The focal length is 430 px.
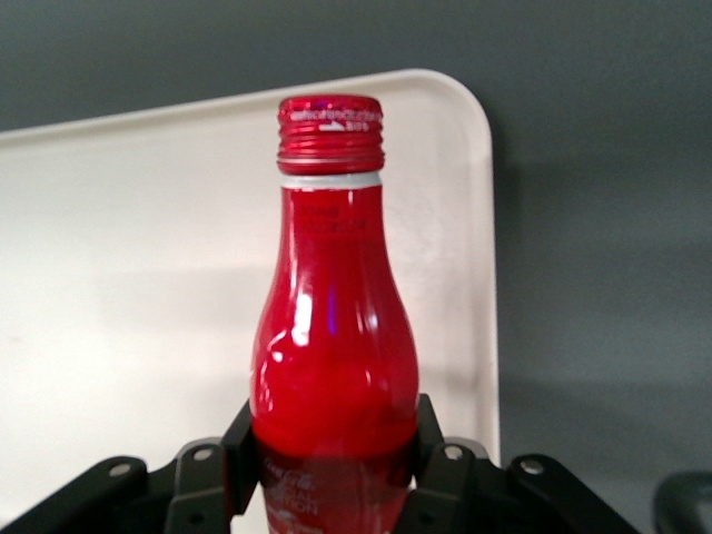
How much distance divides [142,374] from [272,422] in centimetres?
19.1

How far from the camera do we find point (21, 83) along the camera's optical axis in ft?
0.918

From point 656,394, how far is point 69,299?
34.5 cm

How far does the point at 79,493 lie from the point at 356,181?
9.5 centimetres

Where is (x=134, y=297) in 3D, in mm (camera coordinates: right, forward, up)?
(-143, 269, -19)

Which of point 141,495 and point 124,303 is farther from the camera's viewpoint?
point 124,303

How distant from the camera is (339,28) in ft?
0.725

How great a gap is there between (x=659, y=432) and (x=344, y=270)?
0.597 feet

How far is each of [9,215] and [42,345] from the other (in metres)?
0.093

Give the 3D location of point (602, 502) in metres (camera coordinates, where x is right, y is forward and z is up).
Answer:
(0.049, 0.087, -0.048)

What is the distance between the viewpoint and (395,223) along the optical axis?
0.221m

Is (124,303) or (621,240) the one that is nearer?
(621,240)

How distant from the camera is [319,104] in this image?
10.3 centimetres

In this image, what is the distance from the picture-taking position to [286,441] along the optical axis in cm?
11.9

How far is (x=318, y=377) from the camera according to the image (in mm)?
113

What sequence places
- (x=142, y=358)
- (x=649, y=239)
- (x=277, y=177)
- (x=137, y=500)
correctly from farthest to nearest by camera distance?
(x=142, y=358)
(x=277, y=177)
(x=649, y=239)
(x=137, y=500)

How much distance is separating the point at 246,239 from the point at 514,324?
0.496 ft

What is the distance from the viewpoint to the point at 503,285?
210mm

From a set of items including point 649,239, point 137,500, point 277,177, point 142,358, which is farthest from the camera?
point 142,358

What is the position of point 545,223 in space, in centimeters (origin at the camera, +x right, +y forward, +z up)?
(8.8, 20.3, 2.1)

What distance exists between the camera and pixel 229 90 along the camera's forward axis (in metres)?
0.240

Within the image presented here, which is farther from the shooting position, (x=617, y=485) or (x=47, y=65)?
(x=47, y=65)

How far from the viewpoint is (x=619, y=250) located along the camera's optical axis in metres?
0.195
